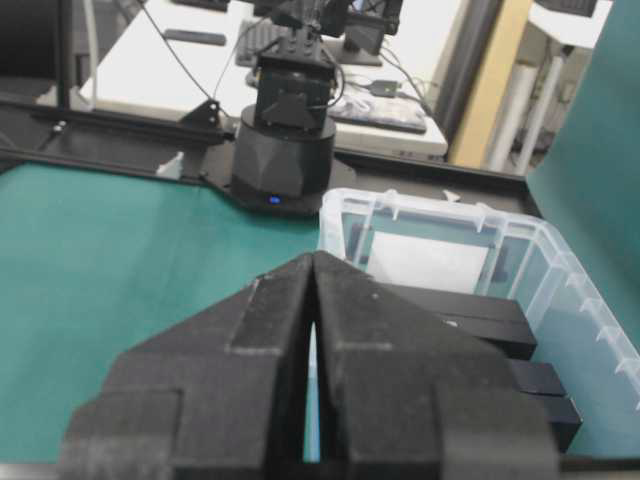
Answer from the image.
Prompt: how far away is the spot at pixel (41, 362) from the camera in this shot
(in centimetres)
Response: 51.1cm

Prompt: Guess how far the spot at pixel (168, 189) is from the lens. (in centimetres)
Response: 79.3cm

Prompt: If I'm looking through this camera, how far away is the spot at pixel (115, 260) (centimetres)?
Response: 64.8cm

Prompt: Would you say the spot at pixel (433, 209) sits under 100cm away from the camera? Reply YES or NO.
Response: YES

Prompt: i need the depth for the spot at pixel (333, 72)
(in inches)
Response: 29.5in

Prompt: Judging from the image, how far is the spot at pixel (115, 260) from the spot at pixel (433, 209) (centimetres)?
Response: 32.6cm

